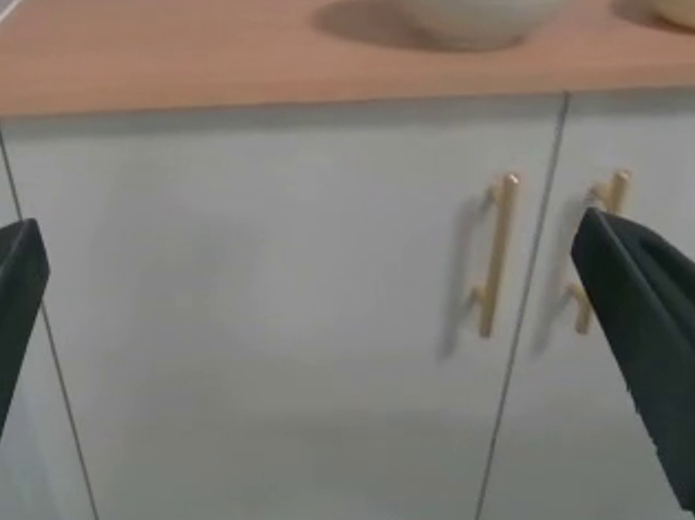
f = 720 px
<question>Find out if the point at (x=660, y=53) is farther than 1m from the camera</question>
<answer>No</answer>
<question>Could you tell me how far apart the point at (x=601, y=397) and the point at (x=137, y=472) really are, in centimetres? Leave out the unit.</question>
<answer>44.9</answer>
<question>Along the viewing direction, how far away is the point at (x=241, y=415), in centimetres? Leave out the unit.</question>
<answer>65.6</answer>
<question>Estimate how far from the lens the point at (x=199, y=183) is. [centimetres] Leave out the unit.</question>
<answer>51.2</answer>
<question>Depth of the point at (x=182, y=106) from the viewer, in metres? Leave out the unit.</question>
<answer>0.469</answer>
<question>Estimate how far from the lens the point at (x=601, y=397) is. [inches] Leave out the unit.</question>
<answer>27.7</answer>
